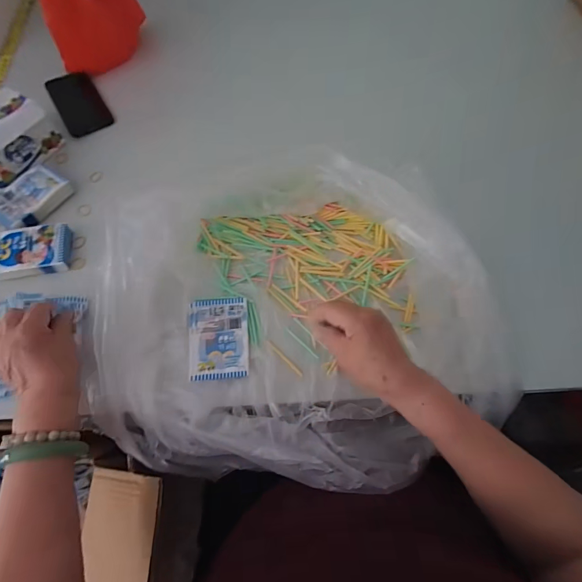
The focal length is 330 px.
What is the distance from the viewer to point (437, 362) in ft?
1.37

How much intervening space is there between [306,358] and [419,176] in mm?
582

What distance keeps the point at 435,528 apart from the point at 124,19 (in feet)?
3.01

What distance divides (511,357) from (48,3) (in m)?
0.84

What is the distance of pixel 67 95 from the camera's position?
611 mm

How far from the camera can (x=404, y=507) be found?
0.40 m

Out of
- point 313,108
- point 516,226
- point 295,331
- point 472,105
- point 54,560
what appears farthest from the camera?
point 516,226

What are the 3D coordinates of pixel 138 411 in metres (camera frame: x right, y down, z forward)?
(-0.174, 0.137, 0.382)

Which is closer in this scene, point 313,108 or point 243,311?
point 243,311

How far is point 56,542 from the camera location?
0.989 feet

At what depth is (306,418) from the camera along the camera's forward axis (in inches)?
15.32

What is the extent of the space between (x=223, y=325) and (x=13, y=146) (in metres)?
0.44

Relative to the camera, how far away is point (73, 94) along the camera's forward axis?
0.61 metres

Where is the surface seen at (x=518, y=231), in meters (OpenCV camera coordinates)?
(0.615, -0.162, 0.902)

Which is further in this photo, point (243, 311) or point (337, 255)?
point (337, 255)

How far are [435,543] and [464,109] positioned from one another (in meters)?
0.75

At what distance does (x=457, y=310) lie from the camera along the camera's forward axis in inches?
16.87

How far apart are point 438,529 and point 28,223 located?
68.2cm

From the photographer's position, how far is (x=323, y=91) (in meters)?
0.80

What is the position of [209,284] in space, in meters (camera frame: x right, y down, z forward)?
(-0.114, -0.009, 0.466)

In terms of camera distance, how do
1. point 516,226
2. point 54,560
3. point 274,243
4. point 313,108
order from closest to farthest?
point 54,560
point 274,243
point 313,108
point 516,226

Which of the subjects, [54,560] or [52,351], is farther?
[52,351]

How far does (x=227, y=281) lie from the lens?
466 millimetres
